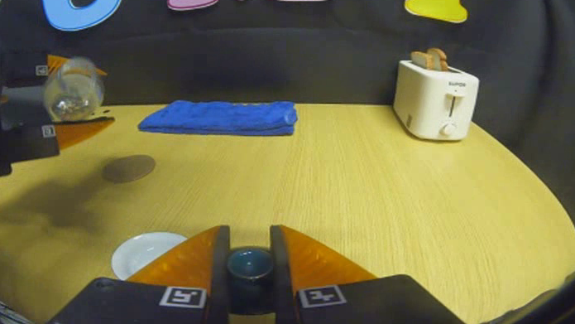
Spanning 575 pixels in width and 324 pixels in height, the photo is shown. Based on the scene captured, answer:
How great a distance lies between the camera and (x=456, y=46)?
540 mm

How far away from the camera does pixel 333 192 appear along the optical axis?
1.283ft

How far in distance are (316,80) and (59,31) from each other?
2.567ft

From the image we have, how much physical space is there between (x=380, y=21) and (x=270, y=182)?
0.50 m

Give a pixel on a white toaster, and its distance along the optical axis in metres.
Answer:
(435, 98), 0.447 metres

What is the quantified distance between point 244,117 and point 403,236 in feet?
1.43

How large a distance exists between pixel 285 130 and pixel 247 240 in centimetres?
30.5

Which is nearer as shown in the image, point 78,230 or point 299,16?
point 78,230

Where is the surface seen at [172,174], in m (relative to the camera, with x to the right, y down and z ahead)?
(-0.197, 0.028, 0.425)

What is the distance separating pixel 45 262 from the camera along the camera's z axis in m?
0.21

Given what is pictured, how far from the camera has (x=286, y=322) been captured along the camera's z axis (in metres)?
0.07

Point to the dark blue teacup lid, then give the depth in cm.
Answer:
(250, 269), 10.7 cm

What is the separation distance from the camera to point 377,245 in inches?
11.65

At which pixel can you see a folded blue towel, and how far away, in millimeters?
(218, 118), 584 millimeters

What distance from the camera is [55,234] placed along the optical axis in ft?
0.86

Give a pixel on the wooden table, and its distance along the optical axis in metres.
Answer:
[379,201], 0.368 metres

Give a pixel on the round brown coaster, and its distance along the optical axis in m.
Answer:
(128,168), 0.430 m

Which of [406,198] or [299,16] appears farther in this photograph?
[299,16]

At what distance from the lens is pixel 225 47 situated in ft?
1.88

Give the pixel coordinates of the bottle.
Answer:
[73,92]

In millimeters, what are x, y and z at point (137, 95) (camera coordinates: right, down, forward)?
(-436, -214, 658)

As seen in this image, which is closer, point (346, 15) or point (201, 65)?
point (346, 15)

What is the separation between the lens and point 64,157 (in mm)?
451
